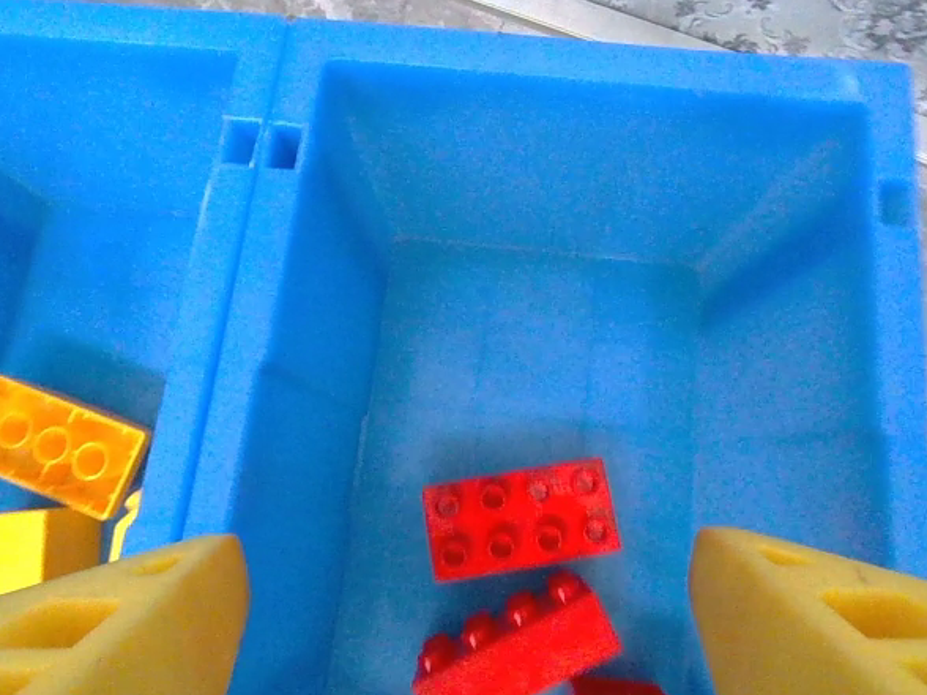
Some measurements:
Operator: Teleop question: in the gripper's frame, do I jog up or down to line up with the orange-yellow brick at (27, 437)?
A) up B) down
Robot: B
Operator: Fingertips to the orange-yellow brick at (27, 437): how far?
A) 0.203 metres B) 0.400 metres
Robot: A
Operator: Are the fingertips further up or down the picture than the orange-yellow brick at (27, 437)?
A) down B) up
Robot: A
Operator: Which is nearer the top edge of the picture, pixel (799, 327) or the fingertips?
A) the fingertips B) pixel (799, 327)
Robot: B
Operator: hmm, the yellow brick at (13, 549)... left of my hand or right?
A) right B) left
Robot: B
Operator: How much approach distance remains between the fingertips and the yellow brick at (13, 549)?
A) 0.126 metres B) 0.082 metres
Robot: B
